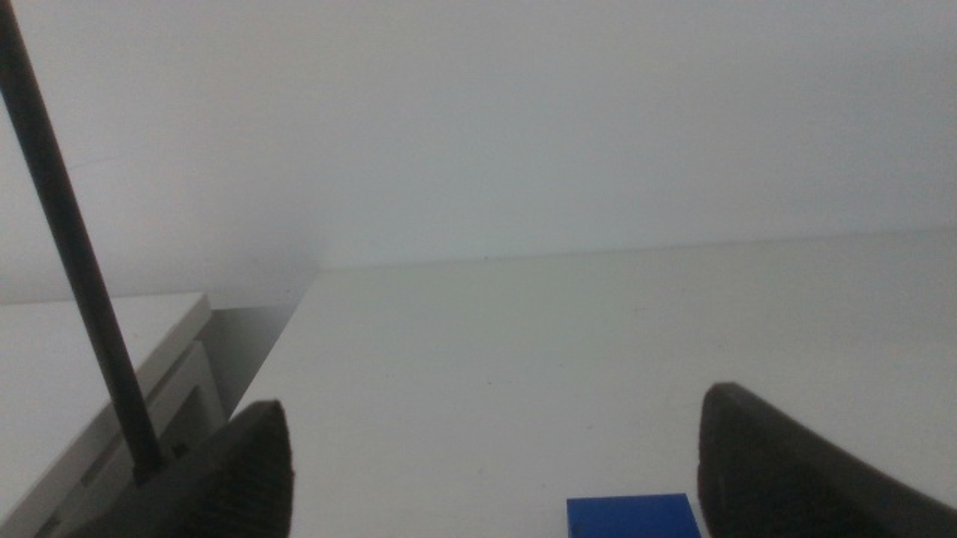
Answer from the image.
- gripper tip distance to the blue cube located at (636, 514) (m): 0.178
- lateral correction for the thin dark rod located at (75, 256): left
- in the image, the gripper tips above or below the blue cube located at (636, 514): above
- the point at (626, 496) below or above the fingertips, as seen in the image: below
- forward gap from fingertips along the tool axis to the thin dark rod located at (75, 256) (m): 0.275
